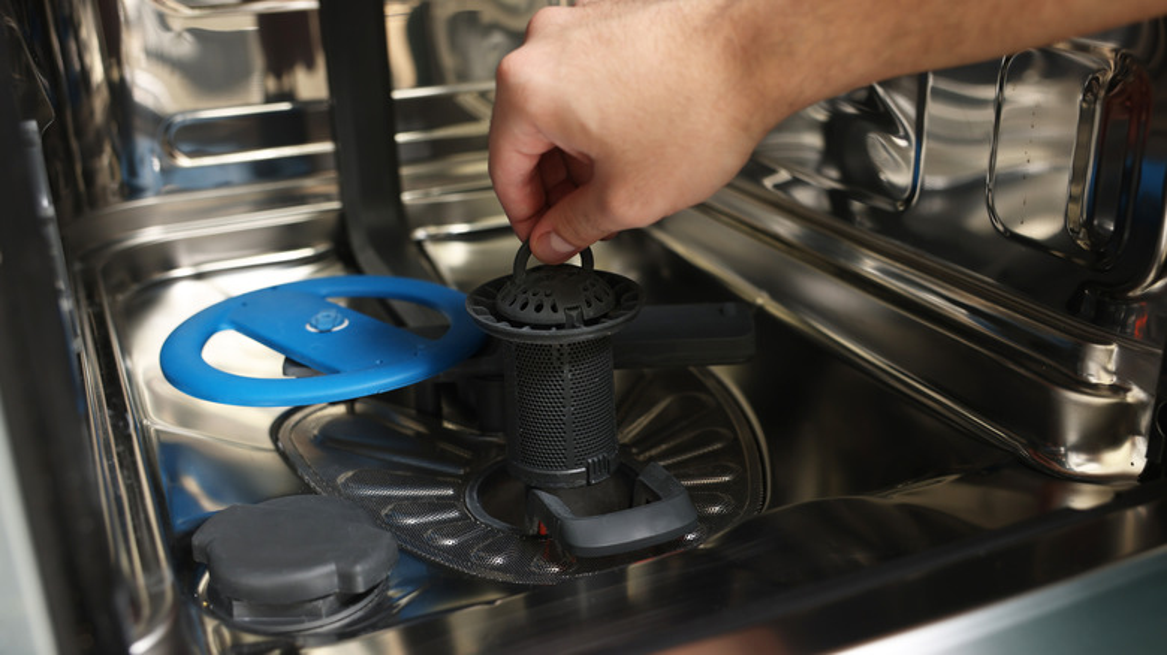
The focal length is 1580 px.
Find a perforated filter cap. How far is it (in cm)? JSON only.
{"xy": [554, 302], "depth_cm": 69.2}
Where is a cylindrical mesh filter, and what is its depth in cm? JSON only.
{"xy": [561, 413], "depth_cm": 70.9}
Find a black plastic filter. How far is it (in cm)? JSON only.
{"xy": [557, 367], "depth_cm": 70.0}
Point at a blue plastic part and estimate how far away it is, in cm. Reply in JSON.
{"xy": [322, 341], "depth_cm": 83.9}
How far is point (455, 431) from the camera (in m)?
0.831
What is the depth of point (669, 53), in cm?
62.8
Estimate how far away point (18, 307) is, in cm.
49.7
